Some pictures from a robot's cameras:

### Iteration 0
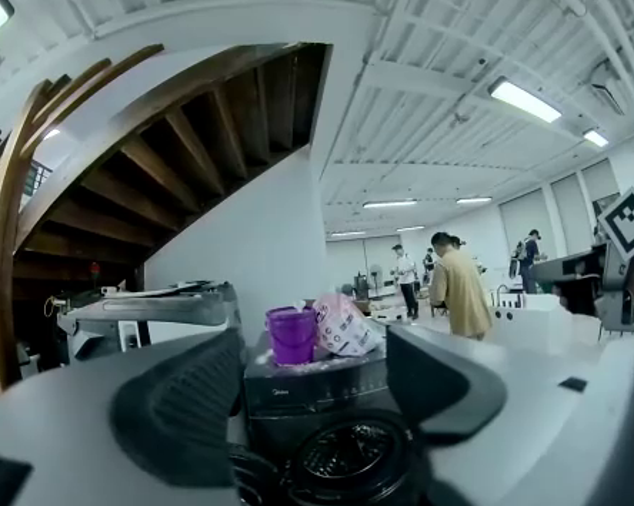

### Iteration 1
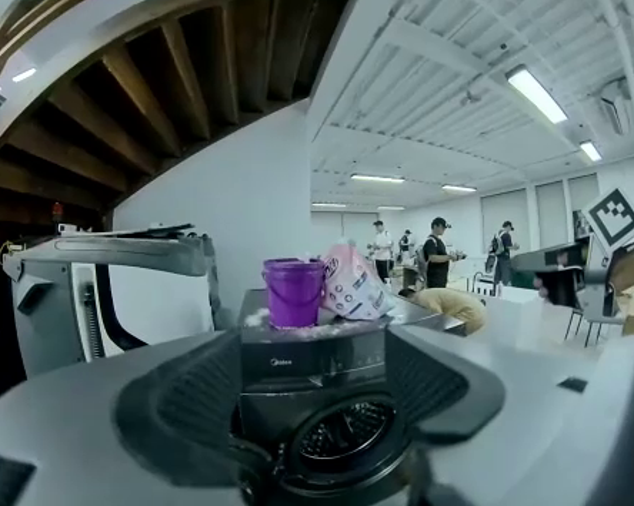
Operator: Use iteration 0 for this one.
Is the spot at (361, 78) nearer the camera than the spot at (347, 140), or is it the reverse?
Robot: The spot at (361, 78)
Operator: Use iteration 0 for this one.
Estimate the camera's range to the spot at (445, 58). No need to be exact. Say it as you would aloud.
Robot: Four feet
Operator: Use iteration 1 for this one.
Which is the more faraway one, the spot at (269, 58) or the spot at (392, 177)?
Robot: The spot at (392, 177)
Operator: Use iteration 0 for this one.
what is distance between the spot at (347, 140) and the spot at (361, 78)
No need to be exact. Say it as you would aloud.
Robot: Four feet
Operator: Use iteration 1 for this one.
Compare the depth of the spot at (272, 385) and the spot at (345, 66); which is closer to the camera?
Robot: The spot at (272, 385)
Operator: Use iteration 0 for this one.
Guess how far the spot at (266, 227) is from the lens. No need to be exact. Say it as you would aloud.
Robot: Seven feet
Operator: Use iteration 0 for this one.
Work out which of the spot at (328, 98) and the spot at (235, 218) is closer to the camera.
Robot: The spot at (328, 98)
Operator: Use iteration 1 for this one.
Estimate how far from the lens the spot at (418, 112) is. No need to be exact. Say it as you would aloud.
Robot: Seven feet
